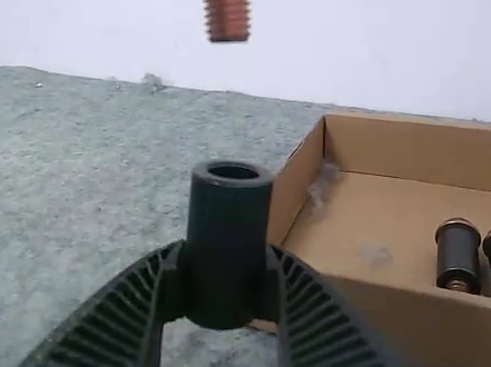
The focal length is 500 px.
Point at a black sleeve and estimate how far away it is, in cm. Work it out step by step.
Pixel: (227, 237)
Opposite edges: (219, 328), (233, 161)
Size in pixels = sqrt((233 - 219)**2 + (328 - 161)**2) = 168 px
True size ~ 3.9 cm
Depth = focal length * true size / size in pixels = 500 * 3.9 / 168 = 11.6 cm
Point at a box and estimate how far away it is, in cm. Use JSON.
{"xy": [394, 216], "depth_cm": 30.2}
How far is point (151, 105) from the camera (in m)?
0.49
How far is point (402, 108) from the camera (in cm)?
44.5
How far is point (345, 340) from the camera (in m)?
0.09
